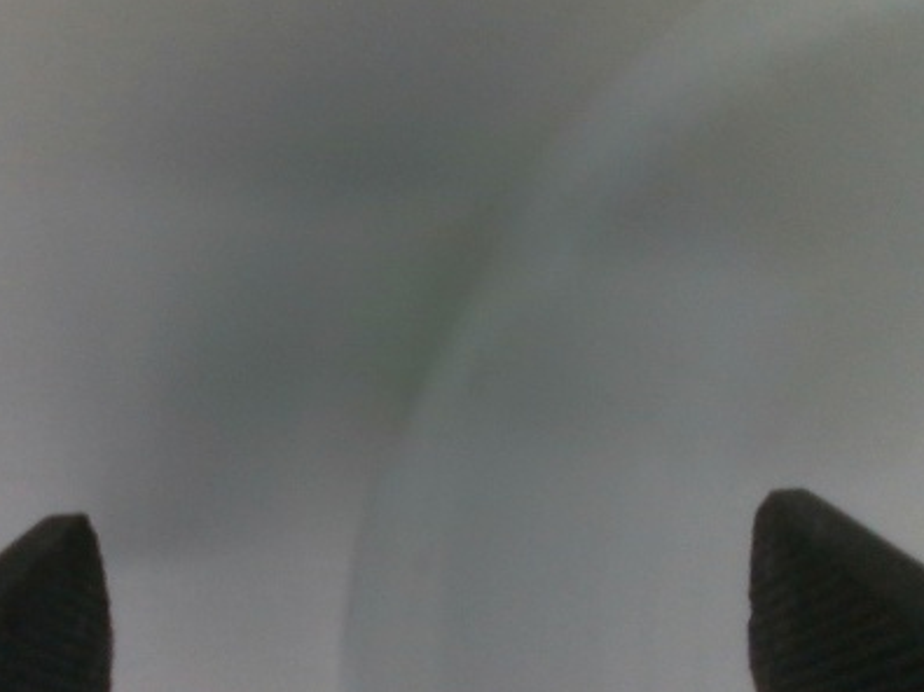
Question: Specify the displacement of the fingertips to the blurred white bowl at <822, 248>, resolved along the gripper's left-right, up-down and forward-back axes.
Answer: right: 5.2 cm, up: 3.0 cm and forward: 3.4 cm

